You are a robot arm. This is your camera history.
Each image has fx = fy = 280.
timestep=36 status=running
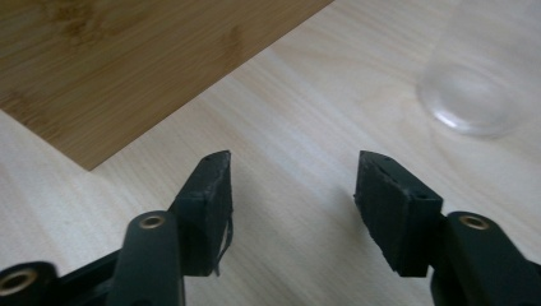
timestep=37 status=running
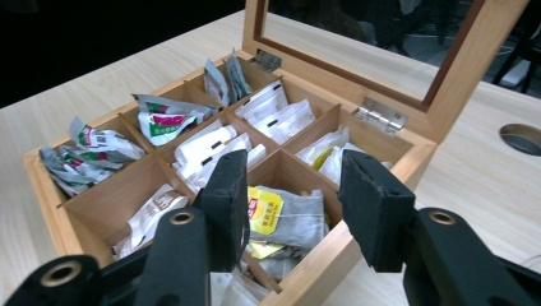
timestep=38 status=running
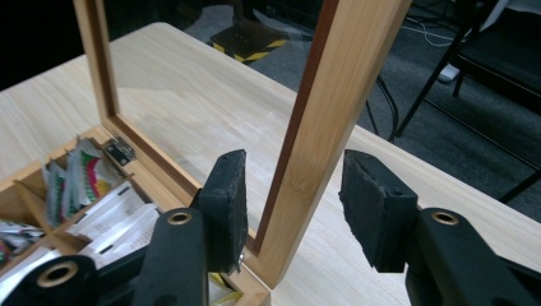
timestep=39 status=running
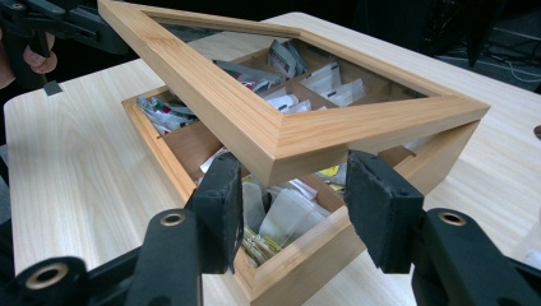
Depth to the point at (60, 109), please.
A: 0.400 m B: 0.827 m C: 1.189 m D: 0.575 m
A
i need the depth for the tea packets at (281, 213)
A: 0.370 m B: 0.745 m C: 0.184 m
C
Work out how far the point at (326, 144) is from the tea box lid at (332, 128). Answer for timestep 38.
0.008 m
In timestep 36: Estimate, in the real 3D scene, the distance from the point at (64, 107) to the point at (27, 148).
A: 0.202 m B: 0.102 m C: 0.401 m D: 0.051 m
D
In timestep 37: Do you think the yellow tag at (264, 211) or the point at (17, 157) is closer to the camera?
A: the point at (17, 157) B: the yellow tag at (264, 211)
B
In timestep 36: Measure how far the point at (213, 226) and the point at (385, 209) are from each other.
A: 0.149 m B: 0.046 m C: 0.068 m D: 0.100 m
B
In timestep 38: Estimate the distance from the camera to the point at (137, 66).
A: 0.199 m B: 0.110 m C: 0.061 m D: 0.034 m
A
